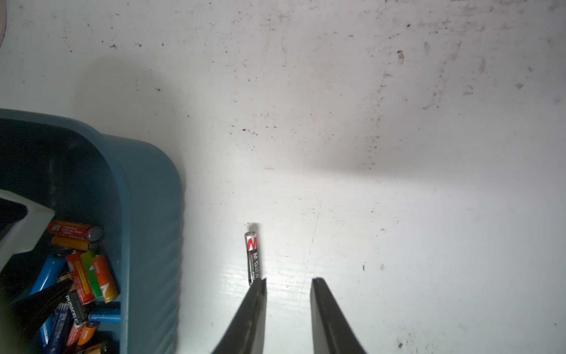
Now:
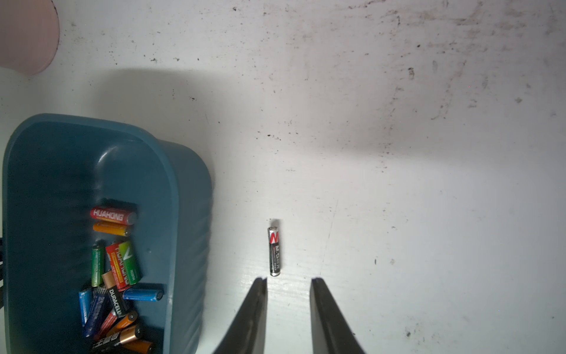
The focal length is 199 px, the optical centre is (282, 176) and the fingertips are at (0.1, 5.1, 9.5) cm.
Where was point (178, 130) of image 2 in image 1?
[143, 125]
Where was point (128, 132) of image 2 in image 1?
[66, 127]
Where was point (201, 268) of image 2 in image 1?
[172, 277]
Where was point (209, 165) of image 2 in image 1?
[178, 164]
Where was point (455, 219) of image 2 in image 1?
[449, 220]
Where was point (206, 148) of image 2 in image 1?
[175, 146]
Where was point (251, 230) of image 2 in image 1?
[227, 236]
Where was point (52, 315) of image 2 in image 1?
out of view
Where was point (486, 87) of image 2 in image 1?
[483, 71]
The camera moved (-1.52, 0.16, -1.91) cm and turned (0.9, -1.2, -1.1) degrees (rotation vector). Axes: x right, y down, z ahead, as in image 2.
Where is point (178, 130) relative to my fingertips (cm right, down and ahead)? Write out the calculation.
Same point in image 1: (143, 125)
Lens distortion: small
Corrected for the turn = (143, 125) rotated by (-0.9, 1.2, 1.1) degrees = (151, 126)
Disparity in x = 151 − 178 = -27 px
Pixels from centre = 151 − 282 = -131 px
Depth = (focal length × move right − pixels from centre × move ahead) / disparity = (199 × (-1.52) − (-131) × (-1.91)) / (-27) = (-302.48 − 250.21) / (-27) = -552.69 / (-27) = 20.5 cm
Right of the camera ≈ -10.8 cm
Down from the camera ≈ -4.4 cm
From the fingertips = (right, down, depth) − fingertips = (-10.8, -4.4, 20.5) − (0.1, 5.1, 9.5) = (-10.9, -9.5, 11.0) cm
Between the fingers? no
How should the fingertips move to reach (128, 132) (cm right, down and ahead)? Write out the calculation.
Same point in image 1: (66, 127)
Lens distortion: small
Corrected for the turn = (66, 127) rotated by (-0.9, 1.2, 1.1) degrees = (77, 127)
Disparity in x = 77 − 128 = -51 px
Pixels from centre = 77 − 282 = -205 px
Depth = (focal length × move right − pixels from centre × move ahead) / disparity = (199 × (-1.52) − (-205) × (-1.91)) / (-51) = (-302.48 − 391.55) / (-51) = -694.03 / (-51) = 13.6 cm
Right of the camera ≈ -10.6 cm
Down from the camera ≈ -2.8 cm
From the fingertips = (right, down, depth) − fingertips = (-10.6, -2.8, 13.6) − (0.1, 5.1, 9.5) = (-10.7, -7.9, 4.1) cm
Between the fingers? no
